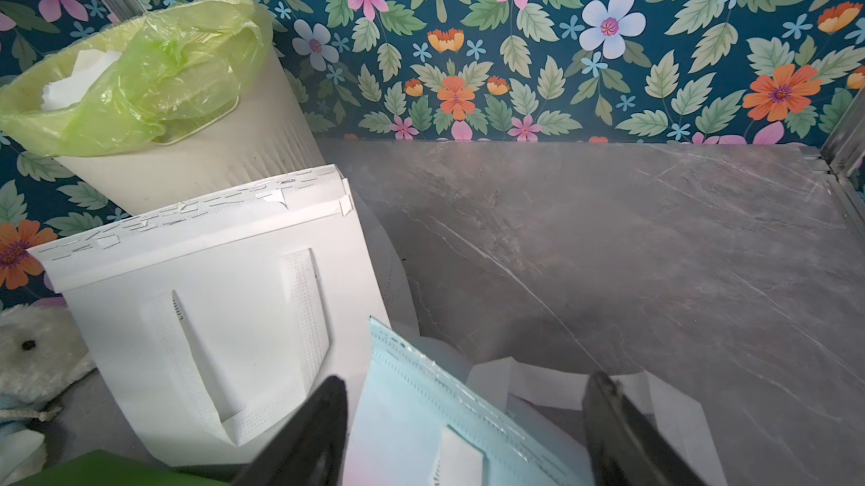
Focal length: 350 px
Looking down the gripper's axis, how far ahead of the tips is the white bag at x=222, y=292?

6.3 in

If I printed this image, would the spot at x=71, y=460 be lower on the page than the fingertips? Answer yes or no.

yes

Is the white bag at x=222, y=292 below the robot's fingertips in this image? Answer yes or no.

no

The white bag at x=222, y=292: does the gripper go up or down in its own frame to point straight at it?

down

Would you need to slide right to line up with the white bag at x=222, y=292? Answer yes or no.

no

